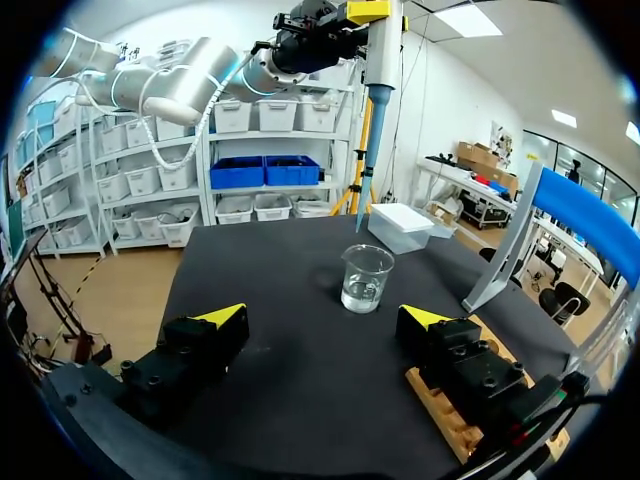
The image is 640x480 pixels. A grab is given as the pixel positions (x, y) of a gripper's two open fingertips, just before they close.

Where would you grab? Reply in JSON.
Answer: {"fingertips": [[333, 267], [395, 282]]}

